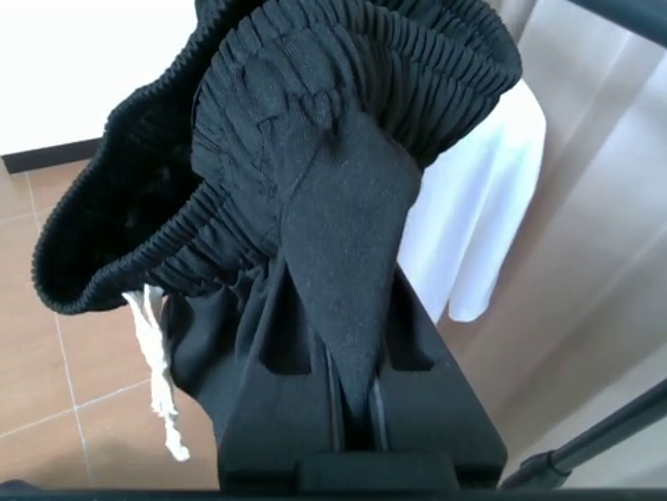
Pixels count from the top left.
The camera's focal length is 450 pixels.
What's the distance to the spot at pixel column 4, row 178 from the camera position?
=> 155.7cm
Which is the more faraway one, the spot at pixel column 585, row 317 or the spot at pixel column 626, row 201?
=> the spot at pixel column 585, row 317
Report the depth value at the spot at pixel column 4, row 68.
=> 135.2cm
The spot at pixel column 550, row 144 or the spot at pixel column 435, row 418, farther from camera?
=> the spot at pixel column 550, row 144
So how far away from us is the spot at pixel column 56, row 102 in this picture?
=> 151.4cm
